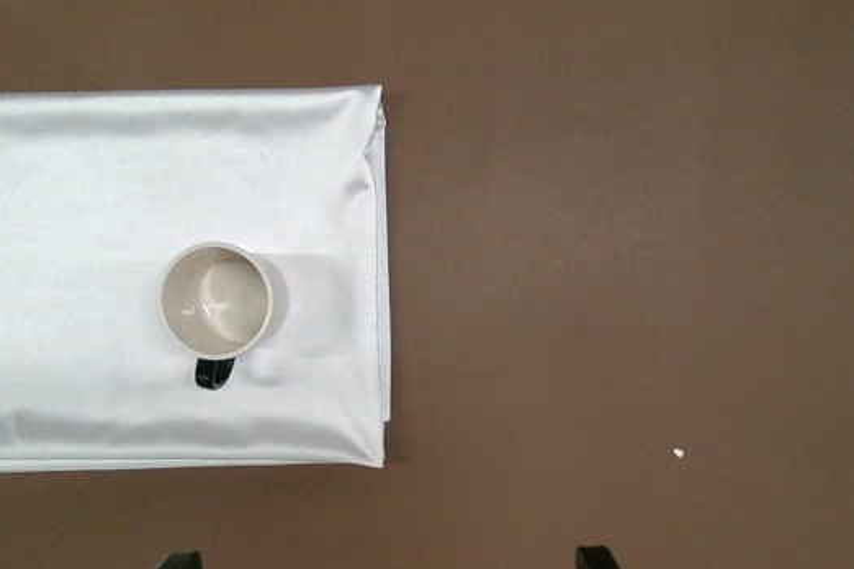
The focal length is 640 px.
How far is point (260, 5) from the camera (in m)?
0.583
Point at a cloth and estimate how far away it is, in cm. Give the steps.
Position in the image: (54, 203)
Endpoints: (142, 93), (149, 467)
Size in pixels = √((149 - 142)² + (467 - 93)²) = 374 px
Actual size ≈ 35.0 cm
Depth = focal length · actual size / size in pixels = 640 · 35.0 / 374 = 59.9 cm
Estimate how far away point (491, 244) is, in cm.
59.7
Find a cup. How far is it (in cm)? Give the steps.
Position in the image: (218, 296)
Endpoints: (190, 248), (244, 351)
Size in pixels = √((244 - 190)² + (351 - 248)²) = 116 px
Actual size ≈ 10.5 cm
Depth = focal length · actual size / size in pixels = 640 · 10.5 / 116 = 57.9 cm
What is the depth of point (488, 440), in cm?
60.7
